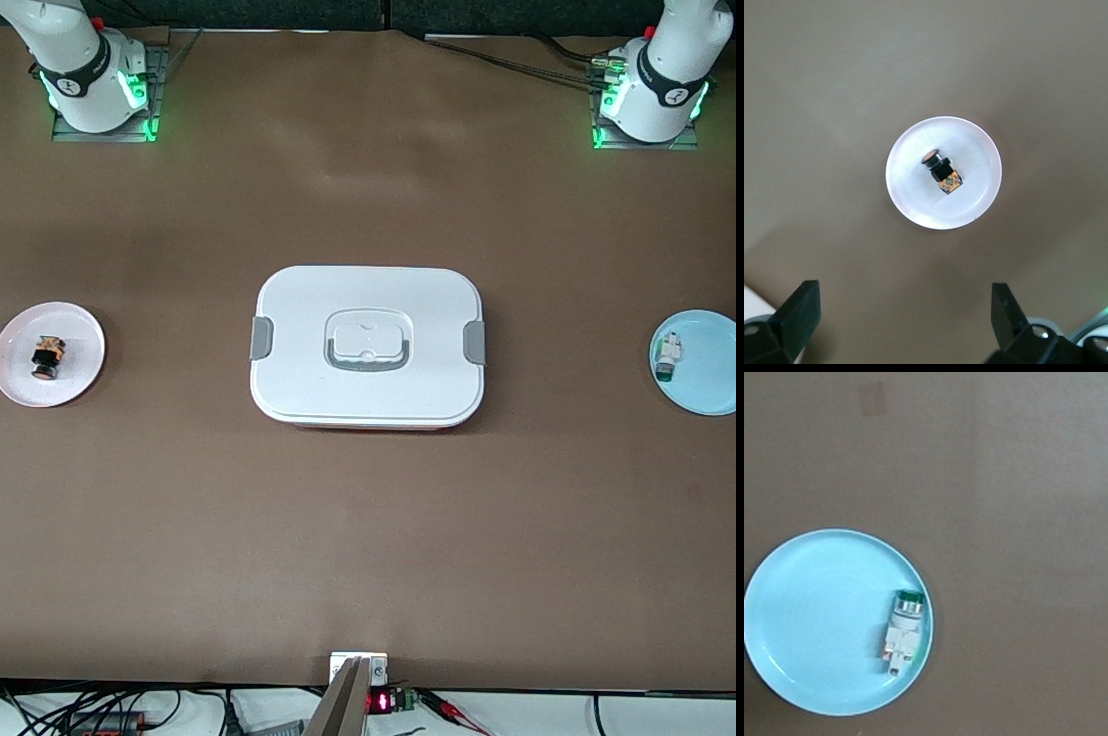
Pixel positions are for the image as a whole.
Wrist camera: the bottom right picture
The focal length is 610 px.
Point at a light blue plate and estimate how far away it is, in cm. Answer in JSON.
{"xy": [807, 628], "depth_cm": 60.3}
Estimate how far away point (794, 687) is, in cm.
61.0
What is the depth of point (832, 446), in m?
0.57
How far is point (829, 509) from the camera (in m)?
0.58
